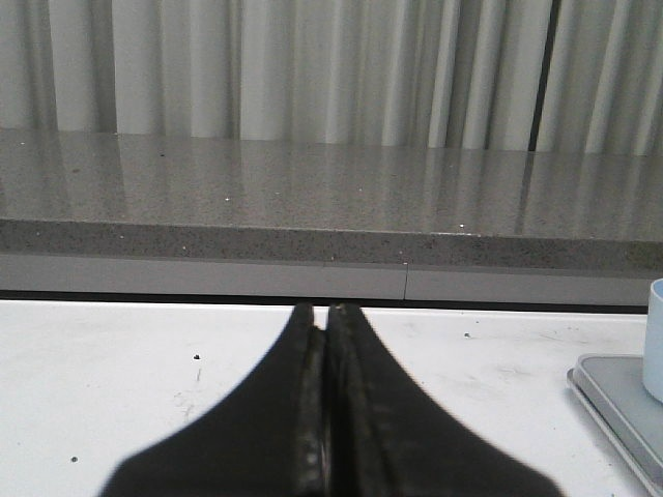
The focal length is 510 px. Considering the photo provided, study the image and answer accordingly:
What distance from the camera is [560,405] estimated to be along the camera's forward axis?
0.44 meters

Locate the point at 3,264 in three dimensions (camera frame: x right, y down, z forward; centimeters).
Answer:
(-36.8, 4.4, 57.3)

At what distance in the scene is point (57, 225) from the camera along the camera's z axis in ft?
1.83

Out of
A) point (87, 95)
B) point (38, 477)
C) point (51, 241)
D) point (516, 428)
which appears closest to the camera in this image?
point (38, 477)

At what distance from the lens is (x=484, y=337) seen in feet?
1.80

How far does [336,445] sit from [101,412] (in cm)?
38.4

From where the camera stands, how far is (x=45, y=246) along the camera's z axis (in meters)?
0.57

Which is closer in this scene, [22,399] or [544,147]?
[22,399]

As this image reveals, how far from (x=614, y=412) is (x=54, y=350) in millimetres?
486

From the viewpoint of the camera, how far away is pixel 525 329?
0.57 meters

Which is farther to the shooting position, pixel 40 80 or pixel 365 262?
pixel 40 80

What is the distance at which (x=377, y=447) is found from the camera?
2.58 inches

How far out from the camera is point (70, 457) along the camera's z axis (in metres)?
0.36

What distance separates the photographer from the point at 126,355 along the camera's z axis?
19.03 inches

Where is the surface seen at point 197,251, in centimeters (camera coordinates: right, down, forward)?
(-15.2, 2.9, 57.4)

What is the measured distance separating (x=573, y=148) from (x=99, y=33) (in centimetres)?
103.1

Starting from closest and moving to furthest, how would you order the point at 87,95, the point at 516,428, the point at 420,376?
1. the point at 516,428
2. the point at 420,376
3. the point at 87,95

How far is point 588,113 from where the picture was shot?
107.8cm

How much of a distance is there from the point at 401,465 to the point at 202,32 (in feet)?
3.48

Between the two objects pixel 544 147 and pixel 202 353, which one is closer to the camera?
pixel 202 353

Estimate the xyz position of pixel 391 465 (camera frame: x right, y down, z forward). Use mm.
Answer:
(7, 28, 61)

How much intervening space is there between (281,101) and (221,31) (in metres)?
0.18

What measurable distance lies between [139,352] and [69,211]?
0.20m
